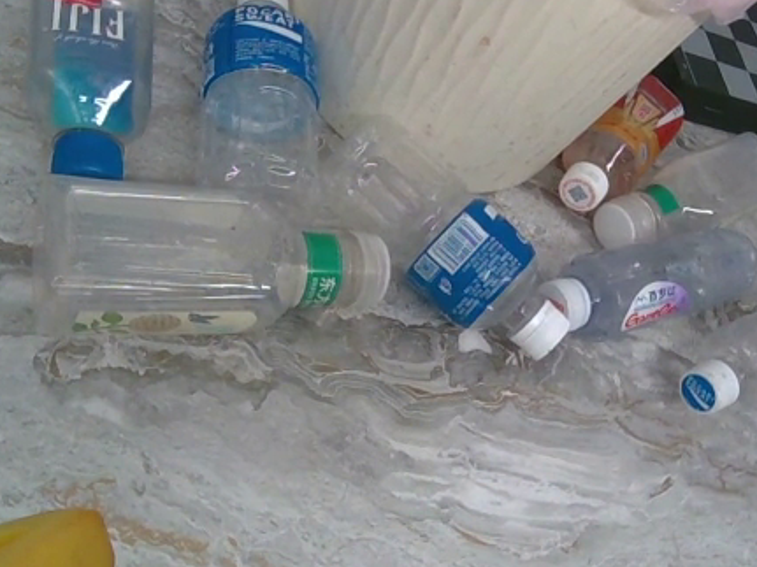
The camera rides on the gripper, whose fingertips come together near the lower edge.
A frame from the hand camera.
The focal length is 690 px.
jaw alignment to the Fiji bottle - Left: 17.3 centimetres, then up: 3.7 centimetres.
the Fiji bottle offset from the fingertips along pointing direction - 27.3 centimetres.
the blue-white cap camera range - 41.7 centimetres.
sideways move to the blue-white cap - Right: 16.0 centimetres.
